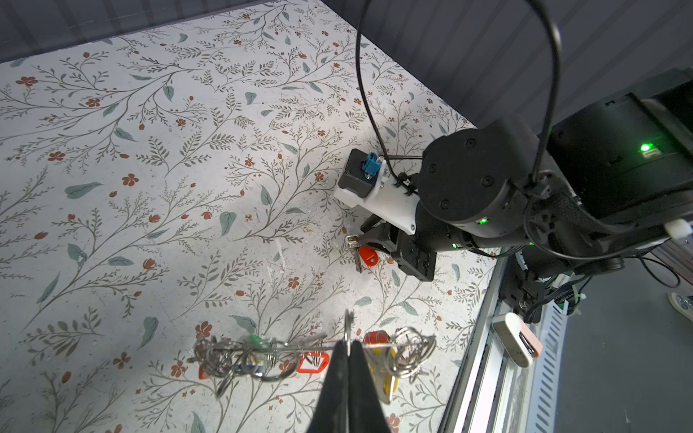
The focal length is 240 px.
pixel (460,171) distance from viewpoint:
15.6 cm
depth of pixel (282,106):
43.5 cm
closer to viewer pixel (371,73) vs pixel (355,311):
pixel (355,311)
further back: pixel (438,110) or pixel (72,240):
pixel (438,110)
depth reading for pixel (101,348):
22.9 cm
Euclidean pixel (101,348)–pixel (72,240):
11.5 cm
